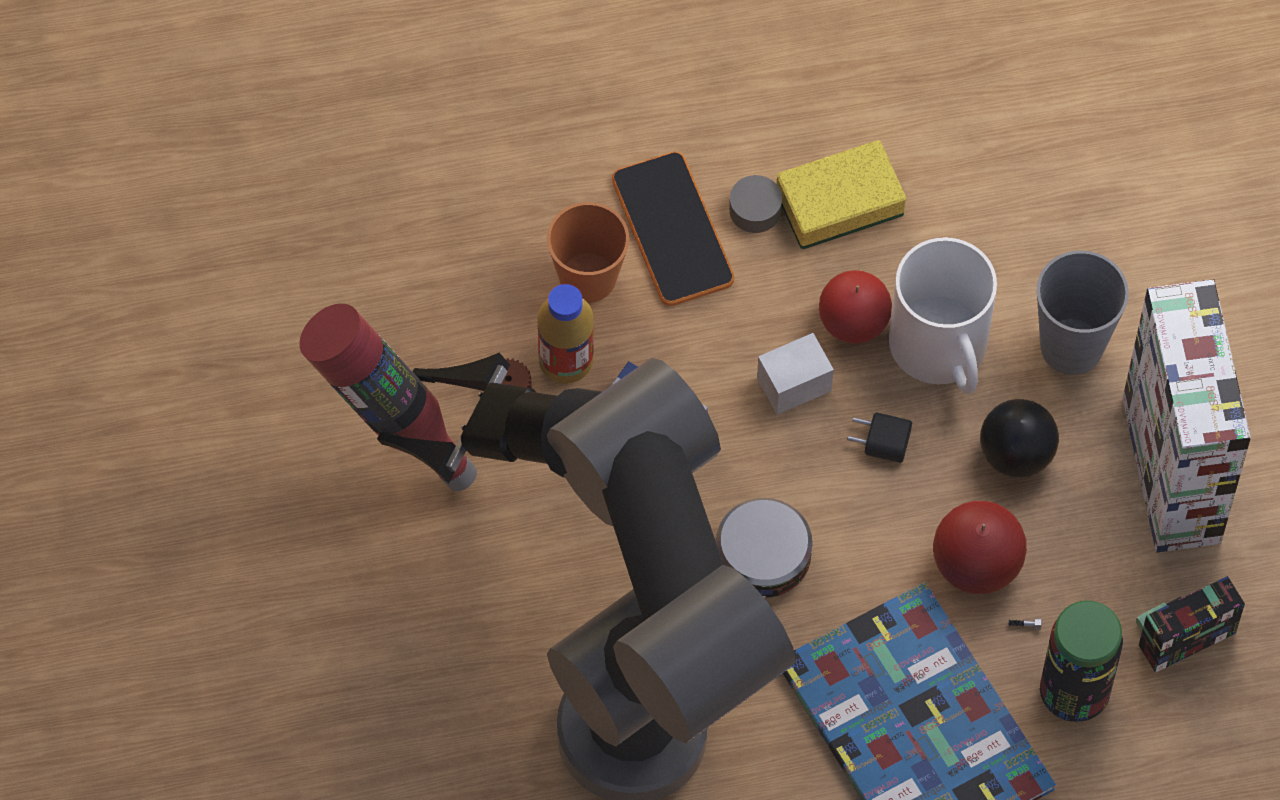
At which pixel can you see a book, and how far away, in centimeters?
(913, 709), 436.9 centimeters

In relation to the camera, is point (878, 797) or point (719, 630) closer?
point (719, 630)

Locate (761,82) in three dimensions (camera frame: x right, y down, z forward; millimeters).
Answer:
(113, -295, 4653)

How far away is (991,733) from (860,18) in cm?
73.0

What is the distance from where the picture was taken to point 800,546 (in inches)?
173.67

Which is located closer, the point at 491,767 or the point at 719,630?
the point at 719,630

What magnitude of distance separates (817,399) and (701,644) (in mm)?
585

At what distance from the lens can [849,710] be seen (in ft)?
14.33

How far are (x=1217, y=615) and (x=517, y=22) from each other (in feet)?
2.89

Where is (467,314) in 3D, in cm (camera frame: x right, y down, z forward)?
(-15.7, -7.8, 454.6)

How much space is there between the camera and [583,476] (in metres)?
4.20

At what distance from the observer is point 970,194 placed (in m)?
4.60

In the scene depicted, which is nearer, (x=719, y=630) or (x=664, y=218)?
(x=719, y=630)

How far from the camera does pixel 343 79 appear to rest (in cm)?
465.0

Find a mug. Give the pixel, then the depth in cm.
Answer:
[943, 312], 454.7 cm

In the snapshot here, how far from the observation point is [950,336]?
443.3cm

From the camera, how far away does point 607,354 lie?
453.0 centimetres

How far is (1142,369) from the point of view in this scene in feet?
14.41

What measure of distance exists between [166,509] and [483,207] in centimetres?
41.3
